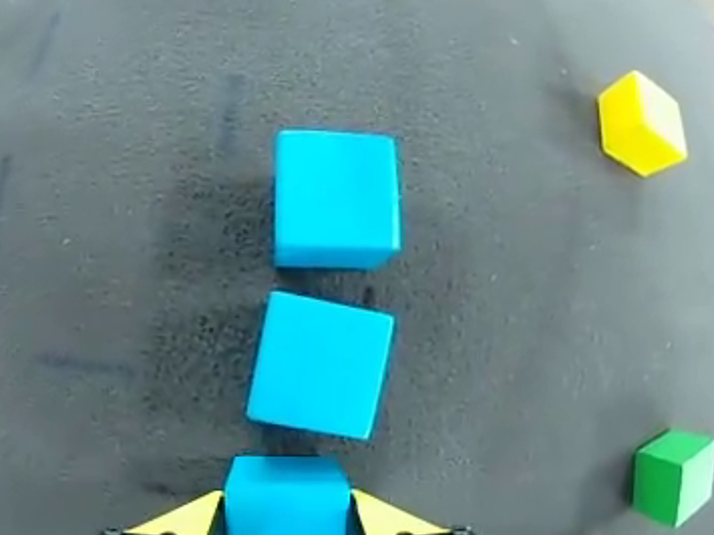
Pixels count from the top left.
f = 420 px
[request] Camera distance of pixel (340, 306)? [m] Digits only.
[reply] 0.097
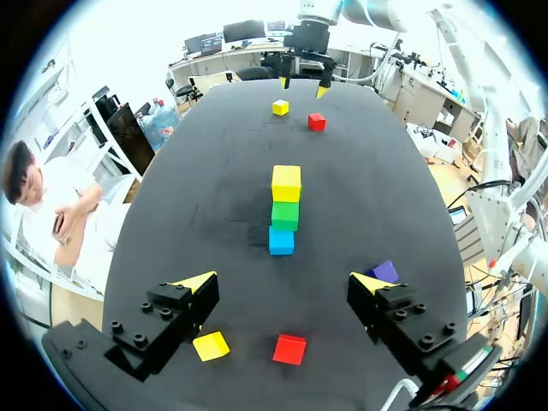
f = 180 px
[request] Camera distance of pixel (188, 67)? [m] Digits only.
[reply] 1.948
